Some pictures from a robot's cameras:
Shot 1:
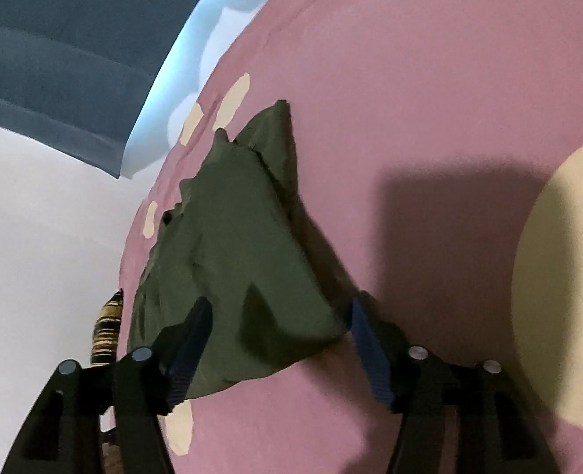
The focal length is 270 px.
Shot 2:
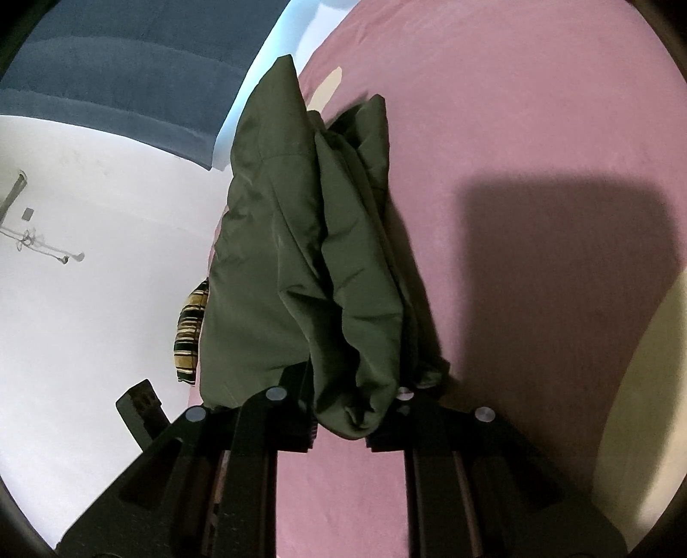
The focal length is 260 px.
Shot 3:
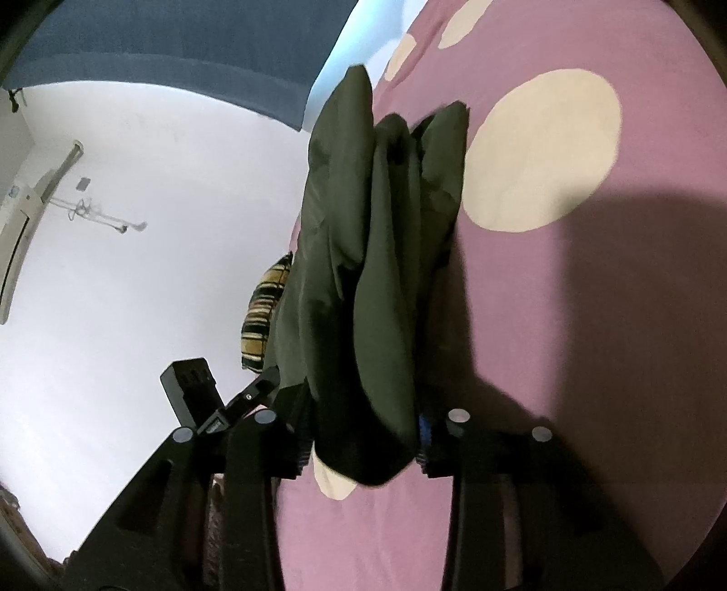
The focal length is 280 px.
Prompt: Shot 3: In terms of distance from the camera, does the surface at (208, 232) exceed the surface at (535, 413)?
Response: Yep

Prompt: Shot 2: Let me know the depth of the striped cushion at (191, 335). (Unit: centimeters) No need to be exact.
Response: 87 centimeters, roughly.

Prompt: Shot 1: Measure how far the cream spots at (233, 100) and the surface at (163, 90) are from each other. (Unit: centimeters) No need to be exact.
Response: roughly 53 centimeters

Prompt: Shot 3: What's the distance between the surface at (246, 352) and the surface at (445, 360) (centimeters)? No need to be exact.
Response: About 88 centimeters, straight-line.

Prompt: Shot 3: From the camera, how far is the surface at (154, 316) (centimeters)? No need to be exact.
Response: Depth: 101 centimeters.

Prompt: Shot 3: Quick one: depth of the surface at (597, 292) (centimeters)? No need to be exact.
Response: I'd say 6 centimeters.

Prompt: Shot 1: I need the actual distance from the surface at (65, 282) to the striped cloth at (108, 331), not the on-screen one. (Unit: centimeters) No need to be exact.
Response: Looks like 53 centimeters.

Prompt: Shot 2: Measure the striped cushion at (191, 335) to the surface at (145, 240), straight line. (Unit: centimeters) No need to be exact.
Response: They're about 68 centimeters apart.

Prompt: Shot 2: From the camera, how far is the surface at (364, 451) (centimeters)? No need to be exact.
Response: 11 centimeters, roughly.

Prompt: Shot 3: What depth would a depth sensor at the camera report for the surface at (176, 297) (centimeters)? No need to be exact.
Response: I'd estimate 107 centimeters.

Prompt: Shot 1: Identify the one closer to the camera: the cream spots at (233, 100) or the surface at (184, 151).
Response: The nearer one is the cream spots at (233, 100).

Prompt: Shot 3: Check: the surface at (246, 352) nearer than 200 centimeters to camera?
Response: Yep

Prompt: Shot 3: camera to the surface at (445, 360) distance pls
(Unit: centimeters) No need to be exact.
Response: Maybe 12 centimeters.

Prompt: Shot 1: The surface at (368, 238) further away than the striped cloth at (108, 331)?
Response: Nope

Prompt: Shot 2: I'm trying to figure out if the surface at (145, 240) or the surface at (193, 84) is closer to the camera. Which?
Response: It looks like the surface at (193, 84) is nearer.

